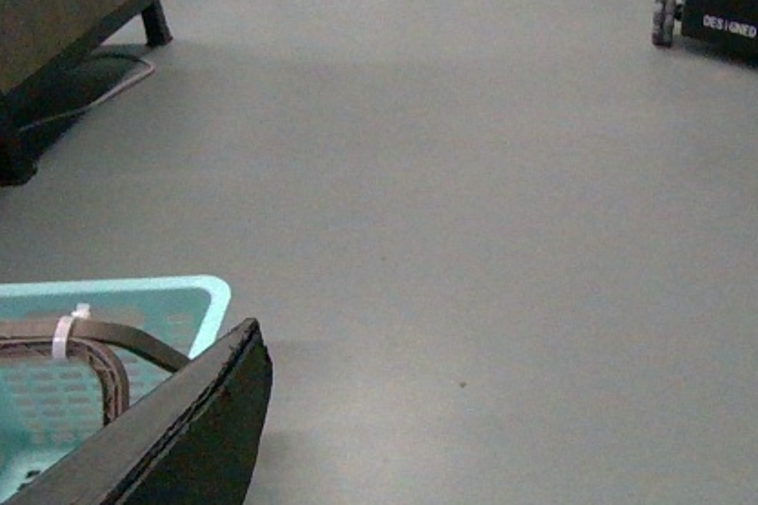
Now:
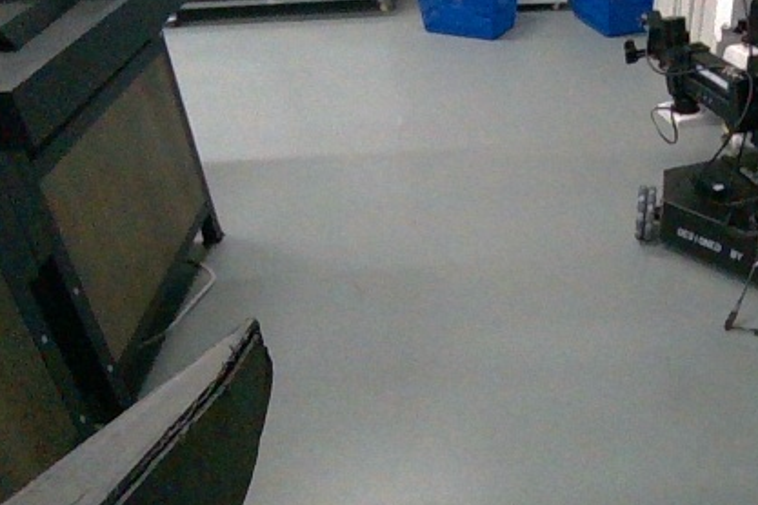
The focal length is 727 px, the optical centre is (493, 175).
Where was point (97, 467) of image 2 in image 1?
on the gripper
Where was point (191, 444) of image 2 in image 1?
on the gripper
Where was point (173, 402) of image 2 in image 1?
on the gripper
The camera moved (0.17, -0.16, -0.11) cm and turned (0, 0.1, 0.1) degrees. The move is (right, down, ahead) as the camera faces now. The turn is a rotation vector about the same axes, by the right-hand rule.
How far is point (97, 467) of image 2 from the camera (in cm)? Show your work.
Same point in image 1: it moves with the camera, so can't triangulate
Estimated depth ≈ 7.1 cm
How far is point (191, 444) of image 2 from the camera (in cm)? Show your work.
Same point in image 1: it moves with the camera, so can't triangulate
Estimated depth ≈ 7.9 cm
